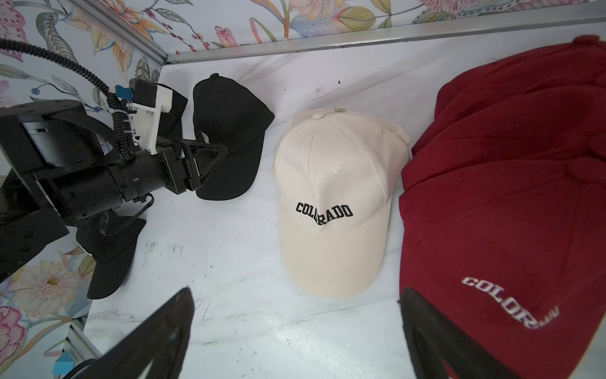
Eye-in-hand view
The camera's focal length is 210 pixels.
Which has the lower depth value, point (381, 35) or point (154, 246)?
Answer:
point (381, 35)
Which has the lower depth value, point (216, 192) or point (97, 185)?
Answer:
point (97, 185)
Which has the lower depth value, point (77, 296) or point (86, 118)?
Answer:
point (86, 118)
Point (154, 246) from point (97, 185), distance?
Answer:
roughly 299 mm
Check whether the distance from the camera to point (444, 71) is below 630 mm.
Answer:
yes
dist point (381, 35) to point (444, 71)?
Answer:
roughly 127 mm
